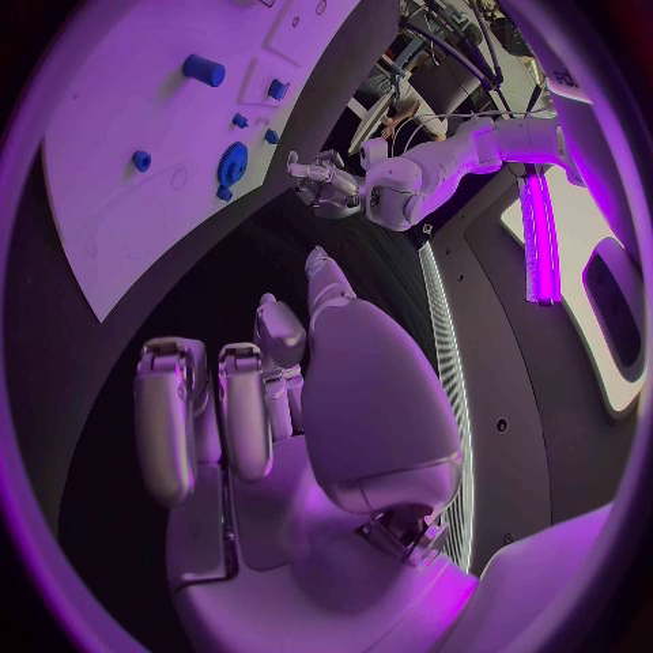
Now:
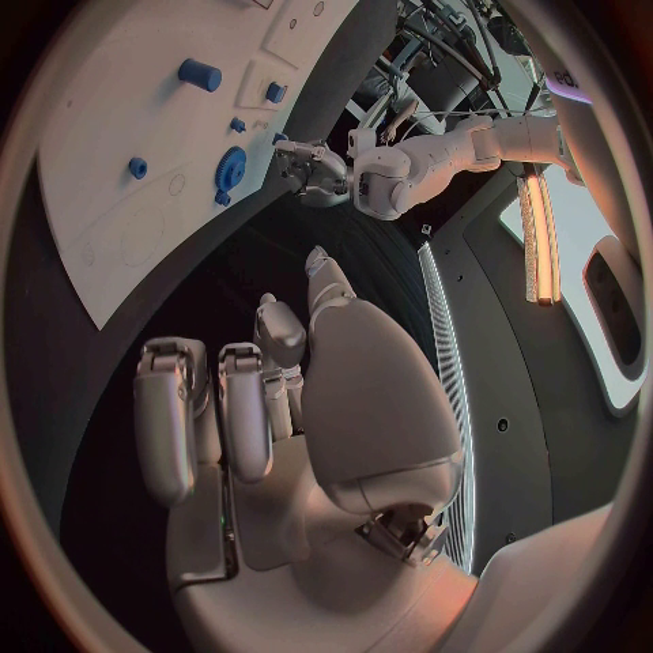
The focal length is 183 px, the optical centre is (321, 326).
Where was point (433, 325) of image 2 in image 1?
[433, 325]
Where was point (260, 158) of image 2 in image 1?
[262, 154]
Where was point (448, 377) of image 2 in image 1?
[448, 379]
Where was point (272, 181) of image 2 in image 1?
[274, 178]
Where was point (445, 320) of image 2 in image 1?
[445, 319]
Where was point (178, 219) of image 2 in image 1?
[180, 214]
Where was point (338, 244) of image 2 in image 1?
[339, 241]
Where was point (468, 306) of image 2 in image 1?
[468, 306]
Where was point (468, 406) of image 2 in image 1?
[468, 407]
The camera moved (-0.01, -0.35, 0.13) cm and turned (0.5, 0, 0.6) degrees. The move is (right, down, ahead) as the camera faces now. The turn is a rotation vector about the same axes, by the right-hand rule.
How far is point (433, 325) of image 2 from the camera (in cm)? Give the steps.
Same point in image 1: (433, 325)
Lens distortion: too large to triangulate
Depth ~ 177.6 cm
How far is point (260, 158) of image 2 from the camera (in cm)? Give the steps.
Same point in image 1: (262, 154)
Lens distortion: too large to triangulate
Depth ~ 29.3 cm
